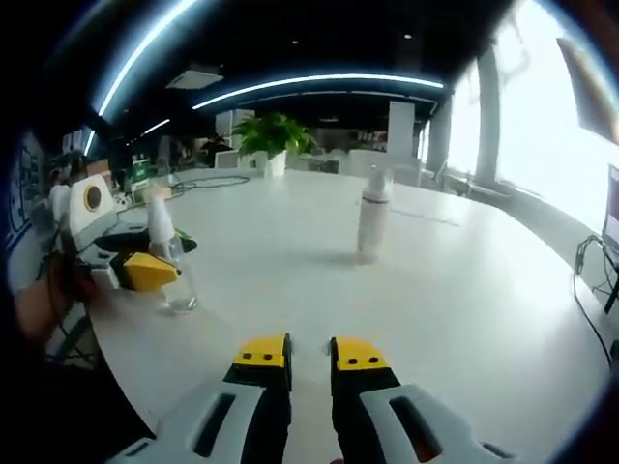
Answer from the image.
Q1. Distance, the surface at (x=264, y=268) to the surface at (x=429, y=239) (m)? Reply in plain English.
A1. About 0.30 meters.

Q2. What's the range from the camera to the surface at (x=420, y=243) (m)? Reply in plain English.
A2. It's roughly 0.33 meters from the lens.

Q3. Between the surface at (x=292, y=94) and the surface at (x=312, y=72), how far is it (m)? Reply in plain English.
A3. About 1.15 meters apart.

Q4. Say which is nearer to the lens: the surface at (x=312, y=72) or the surface at (x=292, y=94). Reply in plain English.
A4. The surface at (x=312, y=72) is closest.

Q5. What's the 3D distance the surface at (x=231, y=169) to the surface at (x=420, y=141) (m)? Reply in plain English.
A5. The distance is about 4.97 meters.

Q6. Which is further off, the surface at (x=231, y=169) or the surface at (x=264, y=268)? Reply in plain English.
A6. That's the surface at (x=231, y=169).

Q7. camera to the surface at (x=429, y=239) distance pls
In m, please. Reply in plain English.
A7. Estimated at 0.35 meters.

